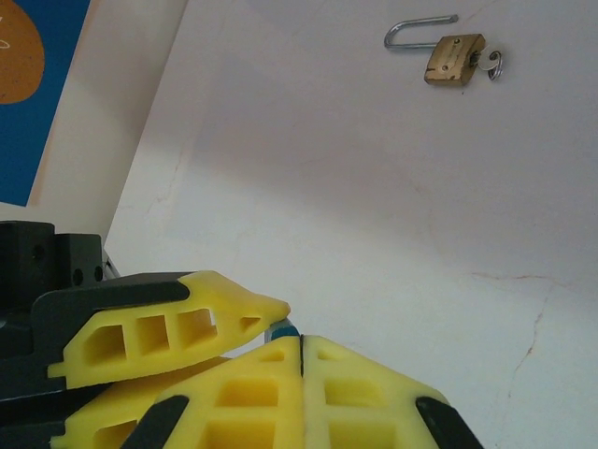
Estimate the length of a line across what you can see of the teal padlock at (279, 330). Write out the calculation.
True size ~ 1.0 cm
Edge pixels: (264, 333), (295, 327)
Apparent size = sqrt((295 - 264)**2 + (333 - 327)**2) = 32 px
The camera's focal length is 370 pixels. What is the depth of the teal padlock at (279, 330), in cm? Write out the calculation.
Depth = focal length * true size / apparent size = 370 * 1.0 / 32 = 11.6 cm
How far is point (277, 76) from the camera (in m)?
0.379
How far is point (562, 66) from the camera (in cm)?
18.8
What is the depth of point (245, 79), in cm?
42.8
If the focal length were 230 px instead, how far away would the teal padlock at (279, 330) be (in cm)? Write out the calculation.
Depth = focal length * true size / apparent size = 230 * 1.0 / 32 = 7.2 cm
